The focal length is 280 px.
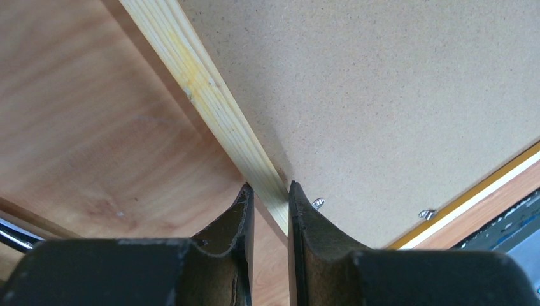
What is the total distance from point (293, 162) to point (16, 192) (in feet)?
0.413

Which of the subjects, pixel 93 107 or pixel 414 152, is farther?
pixel 414 152

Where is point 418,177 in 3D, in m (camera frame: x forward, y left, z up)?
(0.209, -0.109, -0.017)

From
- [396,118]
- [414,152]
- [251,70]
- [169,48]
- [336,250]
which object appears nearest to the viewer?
[336,250]

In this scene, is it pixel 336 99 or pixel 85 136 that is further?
pixel 336 99

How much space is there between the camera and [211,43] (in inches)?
4.39

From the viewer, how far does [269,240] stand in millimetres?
190

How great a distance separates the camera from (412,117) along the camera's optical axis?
6.85 inches

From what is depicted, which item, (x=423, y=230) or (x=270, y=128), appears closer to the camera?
(x=270, y=128)

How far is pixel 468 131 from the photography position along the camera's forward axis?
0.667 ft

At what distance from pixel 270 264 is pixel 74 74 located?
169 millimetres

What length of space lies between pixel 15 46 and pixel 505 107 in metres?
0.284

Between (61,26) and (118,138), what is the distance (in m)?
0.045

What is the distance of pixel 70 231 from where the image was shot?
130 mm

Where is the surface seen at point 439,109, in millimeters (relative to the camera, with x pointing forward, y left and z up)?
(179, -108, 30)

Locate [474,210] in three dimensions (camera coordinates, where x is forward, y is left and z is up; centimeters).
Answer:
(30.2, -22.2, -6.1)

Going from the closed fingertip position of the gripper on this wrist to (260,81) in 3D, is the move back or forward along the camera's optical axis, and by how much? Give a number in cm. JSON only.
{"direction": "back", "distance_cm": 2.3}

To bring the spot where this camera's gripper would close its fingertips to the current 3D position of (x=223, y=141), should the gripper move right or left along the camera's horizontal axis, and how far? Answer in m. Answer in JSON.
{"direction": "left", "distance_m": 0.021}

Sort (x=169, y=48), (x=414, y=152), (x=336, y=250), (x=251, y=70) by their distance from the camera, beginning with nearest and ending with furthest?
(x=336, y=250) → (x=169, y=48) → (x=251, y=70) → (x=414, y=152)

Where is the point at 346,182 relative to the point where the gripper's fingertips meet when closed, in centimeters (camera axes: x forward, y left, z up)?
(3.2, -4.8, 0.0)

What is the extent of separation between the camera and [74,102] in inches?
4.11

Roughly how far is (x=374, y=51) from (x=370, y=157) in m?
0.067

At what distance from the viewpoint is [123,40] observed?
0.330 ft

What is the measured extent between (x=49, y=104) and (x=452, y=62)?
0.203 metres

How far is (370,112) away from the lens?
0.521 feet

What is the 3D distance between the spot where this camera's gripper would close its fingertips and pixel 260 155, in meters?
0.025

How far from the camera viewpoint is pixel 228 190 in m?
0.155
